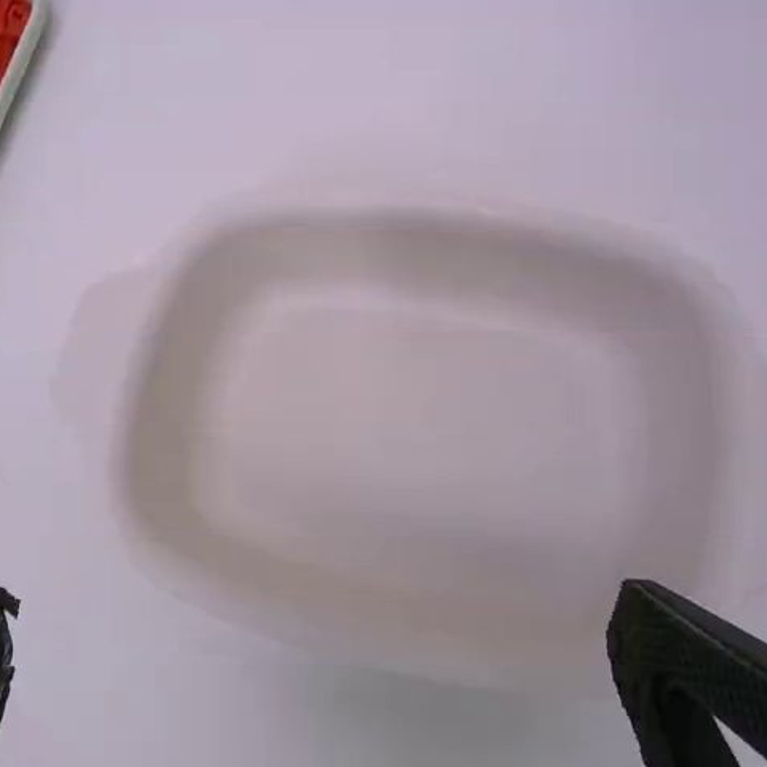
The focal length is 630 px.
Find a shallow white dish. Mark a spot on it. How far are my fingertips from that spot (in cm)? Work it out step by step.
Where the fingertips would meet: pixel (315, 620), depth ~ 9.5 cm
Shallow white dish: pixel (416, 427), depth ~ 22.8 cm
Forward = object depth - fingertip depth = 22.8 - 9.5 = 13.3 cm
Right of the fingertips ~ 3.8 cm
Down from the fingertips ~ -2.2 cm
Distance = sqrt(forward**2 + right**2 + down**2) = sqrt(13.3**2 + 3.8**2 + (-2.2)**2) = 14.0 cm
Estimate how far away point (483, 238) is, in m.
0.216
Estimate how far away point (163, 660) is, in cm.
22.0
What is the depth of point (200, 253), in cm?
22.1
